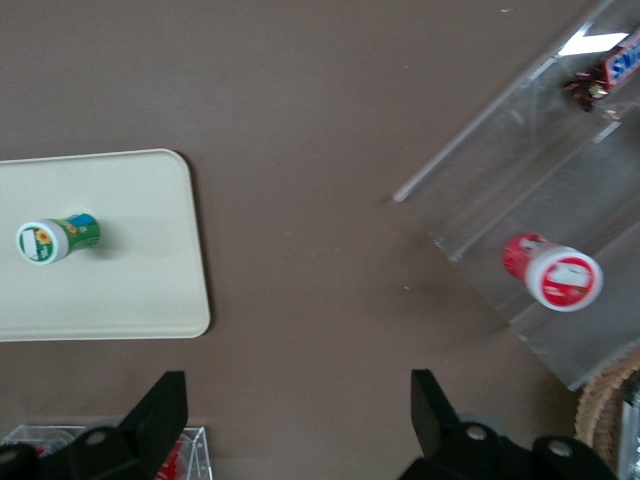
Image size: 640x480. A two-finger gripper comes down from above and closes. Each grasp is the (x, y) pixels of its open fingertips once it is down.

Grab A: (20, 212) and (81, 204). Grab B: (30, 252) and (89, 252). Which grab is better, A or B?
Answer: B

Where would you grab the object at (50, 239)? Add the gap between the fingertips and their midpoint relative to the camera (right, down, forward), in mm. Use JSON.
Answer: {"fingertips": [[45, 209], [68, 265]], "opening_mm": 76, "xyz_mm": [-344, -3, 490]}

